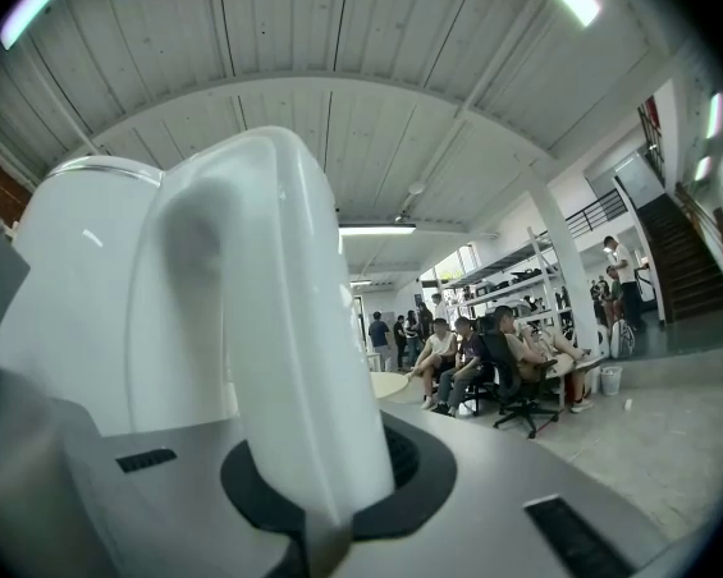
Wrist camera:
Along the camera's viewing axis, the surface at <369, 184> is 2.17 metres out.
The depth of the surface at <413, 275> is 4.79 metres.
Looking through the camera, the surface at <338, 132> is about 1.48 metres away.
